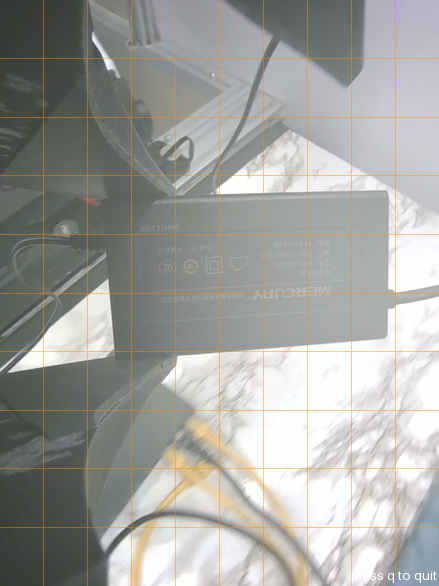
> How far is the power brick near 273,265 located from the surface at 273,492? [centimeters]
about 26.9 cm
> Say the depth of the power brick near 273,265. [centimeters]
about 12.3 cm
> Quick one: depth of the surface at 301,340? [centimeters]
about 12.9 cm
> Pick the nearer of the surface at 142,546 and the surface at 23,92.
the surface at 23,92
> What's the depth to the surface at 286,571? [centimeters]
about 28.9 cm
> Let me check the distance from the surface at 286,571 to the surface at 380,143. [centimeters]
about 50.2 cm
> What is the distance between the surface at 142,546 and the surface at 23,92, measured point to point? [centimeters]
about 34.0 cm
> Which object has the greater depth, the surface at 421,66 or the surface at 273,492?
the surface at 421,66
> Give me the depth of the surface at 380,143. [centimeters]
about 48.4 cm
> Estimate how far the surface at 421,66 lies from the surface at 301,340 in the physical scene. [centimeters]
about 42.3 cm
